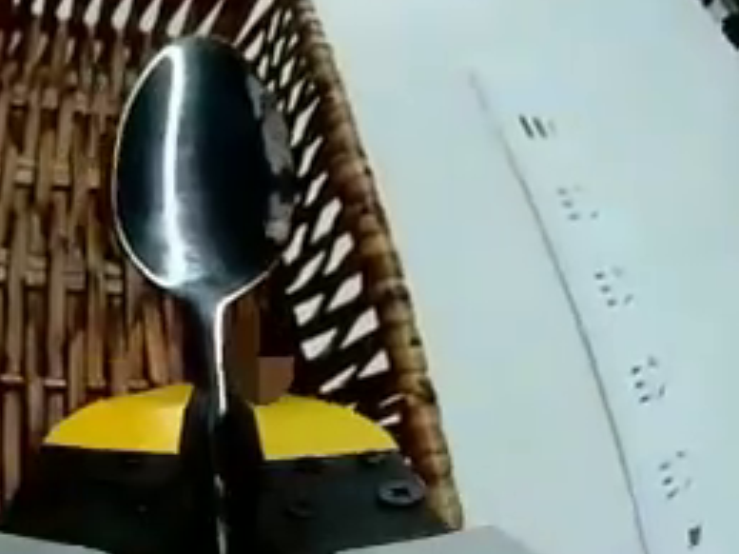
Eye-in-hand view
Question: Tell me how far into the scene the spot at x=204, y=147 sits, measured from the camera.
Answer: 13.1 centimetres, roughly.

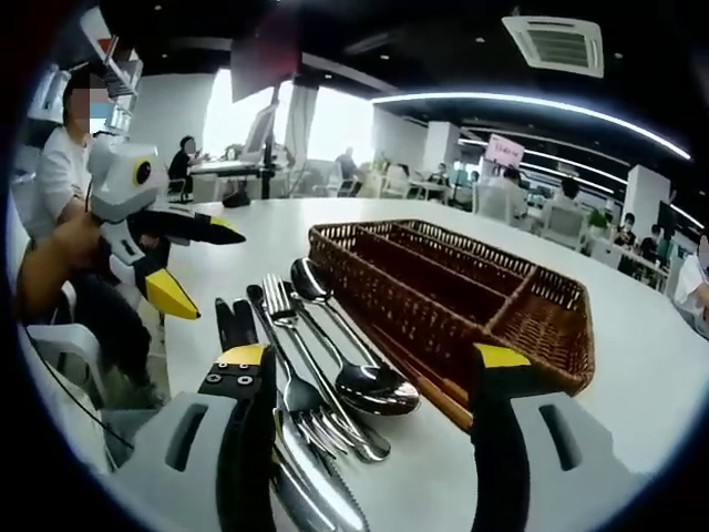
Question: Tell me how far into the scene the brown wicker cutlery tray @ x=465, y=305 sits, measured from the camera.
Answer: 23.8 centimetres, roughly.

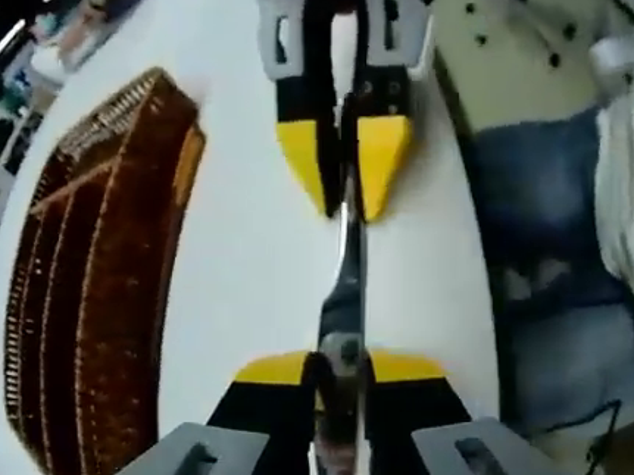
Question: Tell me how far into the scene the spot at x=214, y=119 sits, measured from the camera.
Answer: 22.9 centimetres, roughly.

